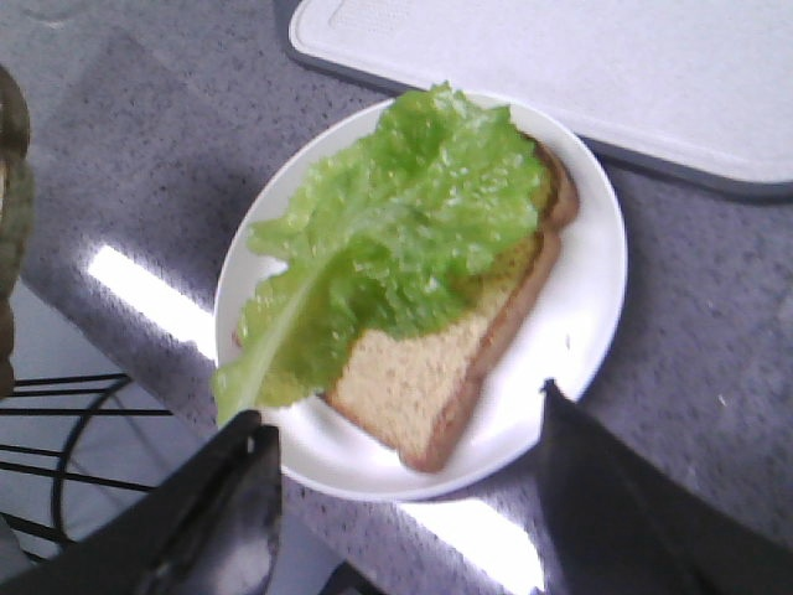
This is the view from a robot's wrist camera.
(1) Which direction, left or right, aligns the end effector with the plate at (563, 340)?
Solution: Right
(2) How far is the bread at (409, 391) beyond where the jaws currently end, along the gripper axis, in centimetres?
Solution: 10.5 cm
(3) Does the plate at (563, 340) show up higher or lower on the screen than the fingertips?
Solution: Higher
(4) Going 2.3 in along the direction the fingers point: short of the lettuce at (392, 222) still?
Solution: Yep
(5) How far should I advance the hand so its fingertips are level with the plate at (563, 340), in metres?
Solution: 0.111 m
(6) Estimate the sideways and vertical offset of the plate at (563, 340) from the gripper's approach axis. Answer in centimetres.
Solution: Right by 6.1 cm / down by 3.0 cm
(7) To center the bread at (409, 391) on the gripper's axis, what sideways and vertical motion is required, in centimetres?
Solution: Right by 0.3 cm / down by 4.9 cm
